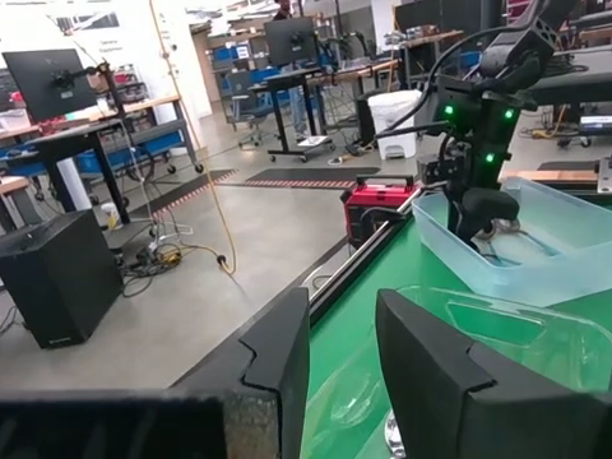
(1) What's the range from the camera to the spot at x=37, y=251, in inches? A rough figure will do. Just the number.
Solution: 85
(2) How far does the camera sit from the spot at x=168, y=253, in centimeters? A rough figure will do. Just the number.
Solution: 327
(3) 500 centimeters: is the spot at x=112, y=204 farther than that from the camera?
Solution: No.
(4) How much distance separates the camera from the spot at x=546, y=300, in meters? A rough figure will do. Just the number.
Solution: 0.46
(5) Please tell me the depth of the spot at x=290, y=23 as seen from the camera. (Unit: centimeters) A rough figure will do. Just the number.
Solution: 466
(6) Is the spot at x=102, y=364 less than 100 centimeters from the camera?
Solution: No.
